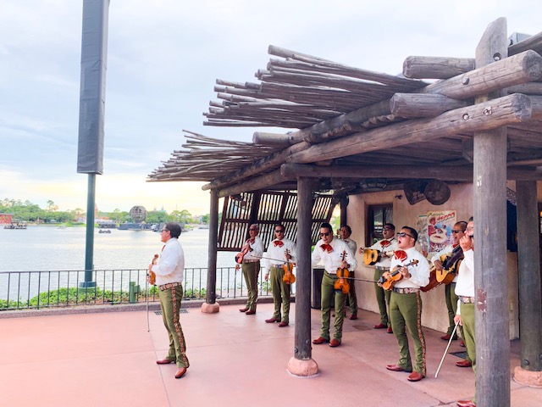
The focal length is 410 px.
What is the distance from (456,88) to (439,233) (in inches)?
160

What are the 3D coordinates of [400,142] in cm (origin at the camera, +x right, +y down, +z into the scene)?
(103, -48, 326)

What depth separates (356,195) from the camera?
8.26m

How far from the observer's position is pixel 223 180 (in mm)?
7207

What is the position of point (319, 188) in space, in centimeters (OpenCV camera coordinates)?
(90, -27, 756)

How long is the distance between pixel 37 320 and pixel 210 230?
3.38m

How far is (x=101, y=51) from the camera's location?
10078 millimetres

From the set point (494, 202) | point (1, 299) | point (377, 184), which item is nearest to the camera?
point (494, 202)

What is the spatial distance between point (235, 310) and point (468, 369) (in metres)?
4.47

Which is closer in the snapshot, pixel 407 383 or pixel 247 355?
pixel 407 383

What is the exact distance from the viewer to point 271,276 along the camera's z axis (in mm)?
7121

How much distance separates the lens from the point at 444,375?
4543 millimetres

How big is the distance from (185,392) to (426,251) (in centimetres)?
433

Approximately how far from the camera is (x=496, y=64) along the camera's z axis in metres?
2.48

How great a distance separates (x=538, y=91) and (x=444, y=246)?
386 cm

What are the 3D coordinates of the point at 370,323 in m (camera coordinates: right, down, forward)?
(1.70, 2.05, 6.97)

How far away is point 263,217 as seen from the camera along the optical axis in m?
8.77

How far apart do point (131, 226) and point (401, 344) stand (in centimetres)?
6334

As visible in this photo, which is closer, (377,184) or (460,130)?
(460,130)

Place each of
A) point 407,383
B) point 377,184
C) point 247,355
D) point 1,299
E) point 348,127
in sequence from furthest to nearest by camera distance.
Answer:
point 1,299 → point 377,184 → point 247,355 → point 407,383 → point 348,127

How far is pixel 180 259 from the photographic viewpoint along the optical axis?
4594mm

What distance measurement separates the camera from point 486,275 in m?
2.64

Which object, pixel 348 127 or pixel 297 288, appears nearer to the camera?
pixel 348 127
